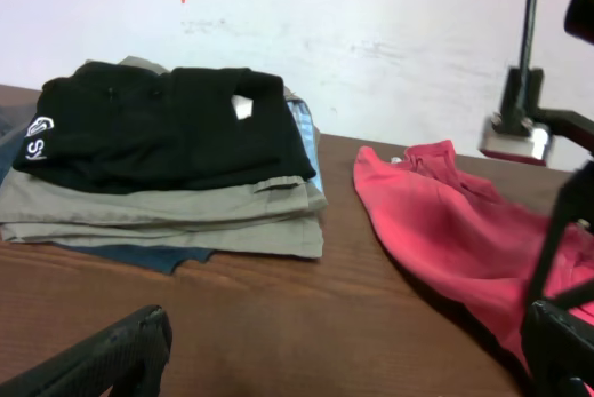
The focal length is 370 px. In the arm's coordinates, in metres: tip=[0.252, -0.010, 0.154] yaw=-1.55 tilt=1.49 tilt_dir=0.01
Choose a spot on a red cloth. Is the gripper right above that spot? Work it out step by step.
Red cloth: at (460, 236)
Where the gripper would land: below the image
Offset right in the image ≈ 0.137 m
Offset up in the image ≈ 0.223 m
Image right, in the arm's axes = (cos(yaw), sin(yaw)) = (cos(-1.55), sin(-1.55)) = (0.021, -1.000)
Image up, in the arm's axes = (-sin(yaw), cos(yaw)) = (1.000, 0.021)
Move = offset right * image right + offset up * image up = 0.137 * (0.021, -1.000) + 0.223 * (1.000, 0.021) = (0.226, -0.132) m
New position = tip + move = (0.252, -0.010) + (0.226, -0.132) = (0.478, -0.142) m
Length of the move = sqrt(0.226^2 + (-0.132)^2) = 0.262 m
Lined up (within 0.02 m)? 0.262 >= 0.02, so no
